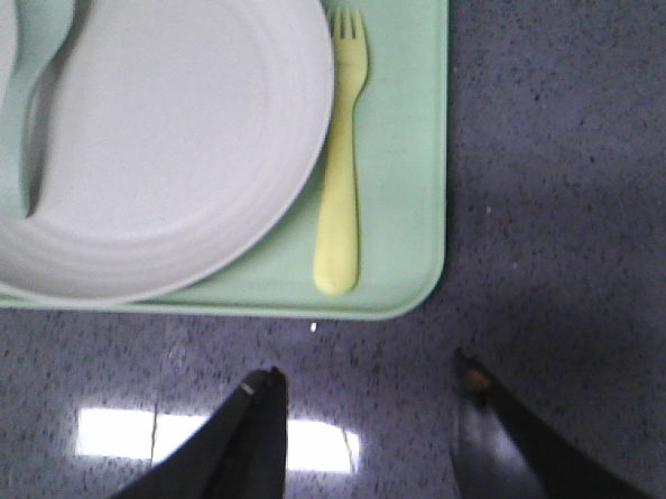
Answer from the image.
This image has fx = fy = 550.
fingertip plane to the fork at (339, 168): 181 millimeters
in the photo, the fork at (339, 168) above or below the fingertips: above
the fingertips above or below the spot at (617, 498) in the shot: above
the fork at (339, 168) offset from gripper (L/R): 13 millimeters left
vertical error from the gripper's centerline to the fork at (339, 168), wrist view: 14 millimeters up
